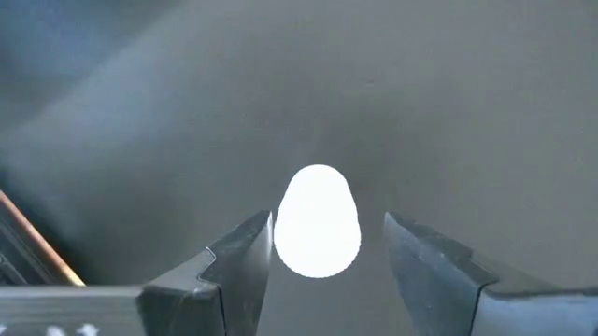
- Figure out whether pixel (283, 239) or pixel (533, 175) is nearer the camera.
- Pixel (283, 239)
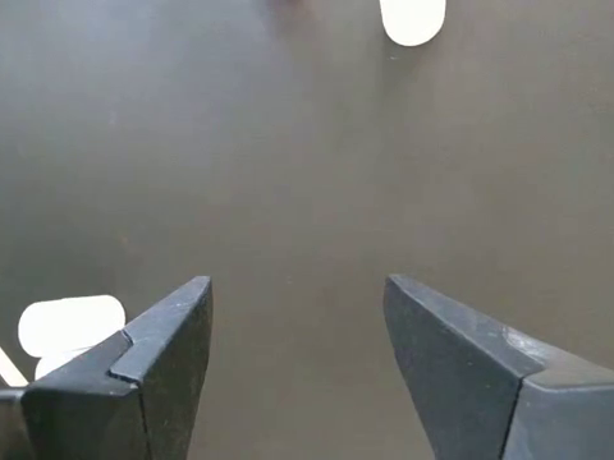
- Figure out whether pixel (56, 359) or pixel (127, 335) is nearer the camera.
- Pixel (127, 335)
